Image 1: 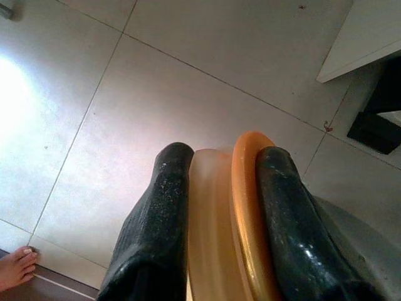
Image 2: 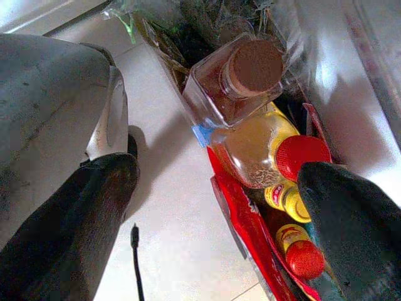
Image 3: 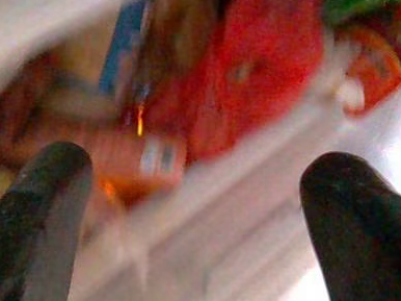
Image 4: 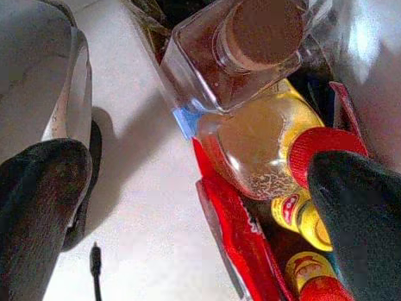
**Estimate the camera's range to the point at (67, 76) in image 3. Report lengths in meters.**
The camera sees the point at (67, 76) in image 3 at a depth of 0.327 metres.

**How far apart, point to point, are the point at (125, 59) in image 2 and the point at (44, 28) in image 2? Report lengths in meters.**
A straight line from the point at (125, 59) in image 2 to the point at (44, 28) in image 2 would be 0.158 metres long.

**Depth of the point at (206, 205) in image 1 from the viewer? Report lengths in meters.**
The distance between the lens and the point at (206, 205) in image 1 is 0.081 metres.

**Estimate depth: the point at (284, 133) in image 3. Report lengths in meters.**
The point at (284, 133) in image 3 sits 0.391 metres from the camera.

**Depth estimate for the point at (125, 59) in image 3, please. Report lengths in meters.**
From the lens, the point at (125, 59) in image 3 is about 0.347 metres away.

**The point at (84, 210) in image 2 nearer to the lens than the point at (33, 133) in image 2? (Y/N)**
Y

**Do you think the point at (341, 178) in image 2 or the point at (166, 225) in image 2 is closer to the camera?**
For the point at (341, 178) in image 2 versus the point at (166, 225) in image 2, closer to the camera is the point at (341, 178) in image 2.

